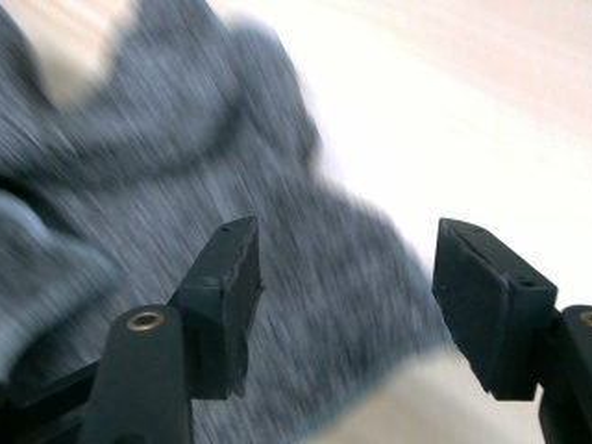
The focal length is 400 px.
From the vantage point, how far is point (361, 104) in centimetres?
18.0

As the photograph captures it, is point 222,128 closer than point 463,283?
No

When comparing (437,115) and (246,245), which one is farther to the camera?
(437,115)

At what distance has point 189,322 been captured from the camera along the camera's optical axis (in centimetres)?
7.2

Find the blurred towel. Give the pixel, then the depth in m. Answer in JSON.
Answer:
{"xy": [110, 185], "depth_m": 0.179}

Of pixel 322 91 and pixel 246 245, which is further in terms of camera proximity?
pixel 322 91

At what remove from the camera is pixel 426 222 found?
0.158 meters

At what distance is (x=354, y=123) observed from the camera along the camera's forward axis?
0.580 feet

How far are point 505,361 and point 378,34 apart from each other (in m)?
0.171

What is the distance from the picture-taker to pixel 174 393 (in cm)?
5.3

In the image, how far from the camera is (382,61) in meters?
0.188

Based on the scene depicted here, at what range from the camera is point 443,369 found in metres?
0.138

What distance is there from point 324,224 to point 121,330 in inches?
4.08

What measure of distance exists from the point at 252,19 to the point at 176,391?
0.637 ft

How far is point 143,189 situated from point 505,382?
0.508 ft

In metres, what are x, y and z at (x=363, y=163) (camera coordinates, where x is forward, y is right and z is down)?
(0.169, 0.029, -0.025)

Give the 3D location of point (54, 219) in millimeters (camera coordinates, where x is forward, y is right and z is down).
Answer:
(176, -103, -1)

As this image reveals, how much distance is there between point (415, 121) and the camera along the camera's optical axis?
0.175 metres
